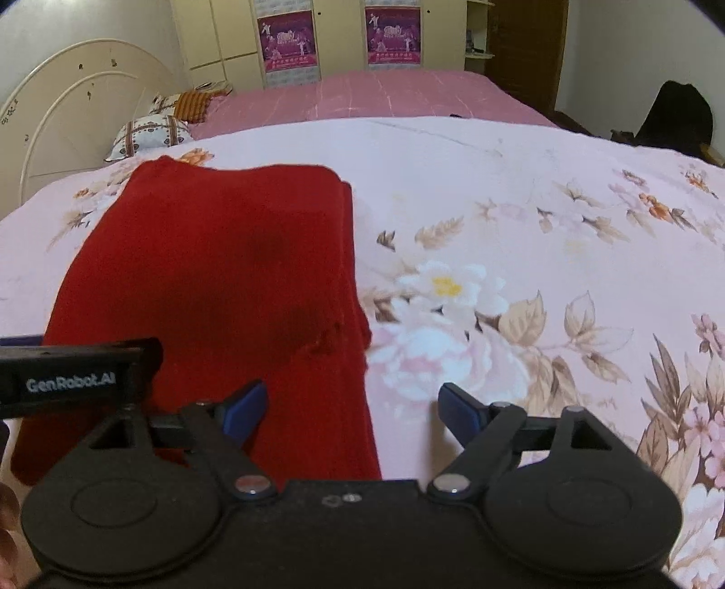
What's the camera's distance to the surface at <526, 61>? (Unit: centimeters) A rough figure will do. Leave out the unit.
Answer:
214
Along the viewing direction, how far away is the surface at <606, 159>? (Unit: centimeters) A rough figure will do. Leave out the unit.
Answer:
34
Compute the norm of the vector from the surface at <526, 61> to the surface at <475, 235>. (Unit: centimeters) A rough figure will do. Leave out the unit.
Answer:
327
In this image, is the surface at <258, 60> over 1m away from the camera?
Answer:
yes
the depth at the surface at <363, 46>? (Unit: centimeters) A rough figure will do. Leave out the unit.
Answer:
185
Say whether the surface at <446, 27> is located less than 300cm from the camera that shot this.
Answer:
yes
